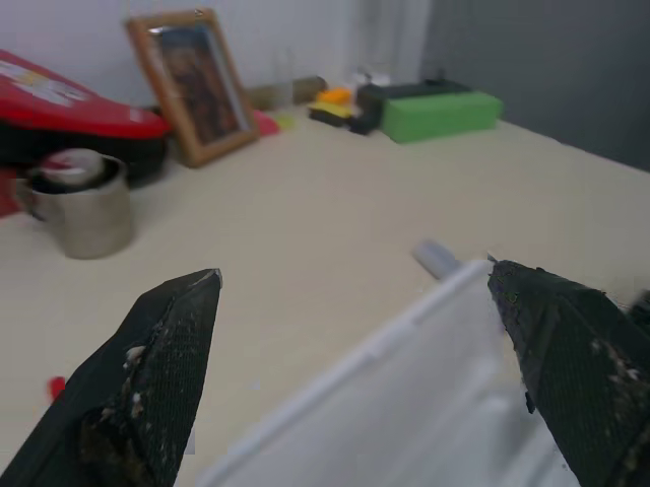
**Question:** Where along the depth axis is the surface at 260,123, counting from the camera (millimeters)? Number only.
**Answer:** 601

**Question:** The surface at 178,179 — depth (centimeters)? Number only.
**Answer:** 48.6

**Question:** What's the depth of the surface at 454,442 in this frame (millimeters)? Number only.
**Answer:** 241

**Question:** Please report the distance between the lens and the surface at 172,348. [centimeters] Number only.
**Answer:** 7.1

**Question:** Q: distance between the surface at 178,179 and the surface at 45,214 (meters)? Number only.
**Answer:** 0.166

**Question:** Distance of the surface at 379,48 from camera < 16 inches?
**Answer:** no

